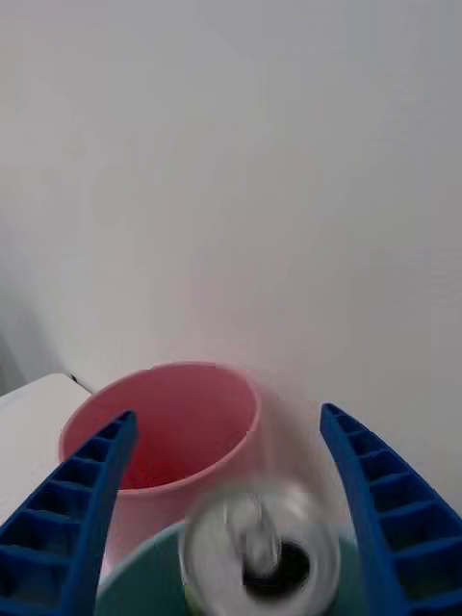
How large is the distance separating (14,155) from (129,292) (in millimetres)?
324

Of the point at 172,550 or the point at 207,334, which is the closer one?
the point at 172,550

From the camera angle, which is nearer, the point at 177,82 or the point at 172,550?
the point at 172,550

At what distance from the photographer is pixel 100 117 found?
0.393 metres

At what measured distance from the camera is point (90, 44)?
1.176 feet

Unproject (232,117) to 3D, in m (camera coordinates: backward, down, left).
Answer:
(-0.276, -0.142, -0.004)

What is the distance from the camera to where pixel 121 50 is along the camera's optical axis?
331mm

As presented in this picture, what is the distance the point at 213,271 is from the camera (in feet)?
1.172

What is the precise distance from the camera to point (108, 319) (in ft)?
1.894

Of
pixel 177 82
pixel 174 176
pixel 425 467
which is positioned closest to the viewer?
pixel 425 467

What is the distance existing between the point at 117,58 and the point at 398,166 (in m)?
0.278

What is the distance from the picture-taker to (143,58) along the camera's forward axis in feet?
1.036

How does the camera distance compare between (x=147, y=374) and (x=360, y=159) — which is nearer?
(x=360, y=159)

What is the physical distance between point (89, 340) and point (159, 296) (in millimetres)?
288

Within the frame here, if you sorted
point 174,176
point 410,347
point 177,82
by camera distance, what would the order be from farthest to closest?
point 174,176 → point 177,82 → point 410,347

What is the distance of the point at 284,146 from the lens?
0.254 meters

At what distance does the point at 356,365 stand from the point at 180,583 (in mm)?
181

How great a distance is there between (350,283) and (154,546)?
0.654ft

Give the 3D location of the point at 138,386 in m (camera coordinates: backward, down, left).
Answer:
(-0.387, 0.077, 0.091)

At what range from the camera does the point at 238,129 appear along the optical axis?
275 millimetres

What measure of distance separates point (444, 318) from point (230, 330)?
0.641ft

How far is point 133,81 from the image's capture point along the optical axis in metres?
0.336

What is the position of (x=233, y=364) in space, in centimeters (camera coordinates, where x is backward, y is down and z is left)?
(-39.0, 5.5, -0.7)
